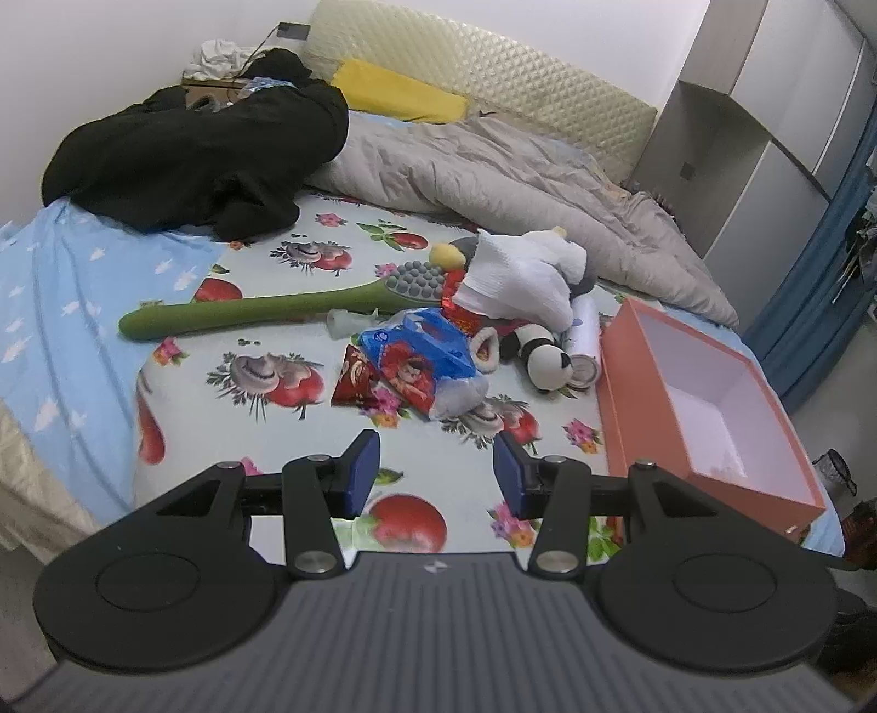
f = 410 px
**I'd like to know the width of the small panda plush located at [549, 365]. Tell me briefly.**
Something like 2.3 in.

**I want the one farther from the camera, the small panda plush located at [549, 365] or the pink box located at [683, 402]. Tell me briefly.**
I think the pink box.

